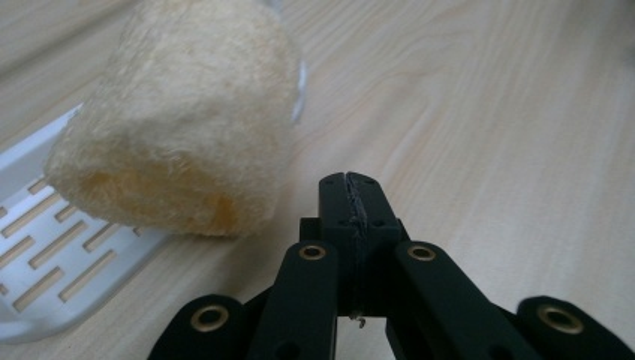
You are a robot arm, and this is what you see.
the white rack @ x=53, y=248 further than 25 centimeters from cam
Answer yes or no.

no

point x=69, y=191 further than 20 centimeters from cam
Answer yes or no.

no

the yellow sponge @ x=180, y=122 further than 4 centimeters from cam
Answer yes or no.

yes

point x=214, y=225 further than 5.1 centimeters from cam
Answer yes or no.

yes

